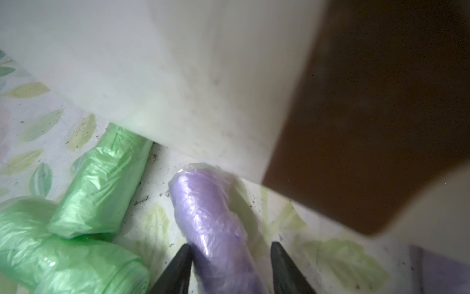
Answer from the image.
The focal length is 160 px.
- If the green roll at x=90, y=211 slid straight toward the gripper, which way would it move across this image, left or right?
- right
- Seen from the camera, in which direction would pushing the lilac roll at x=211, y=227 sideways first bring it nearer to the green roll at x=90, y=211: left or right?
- left
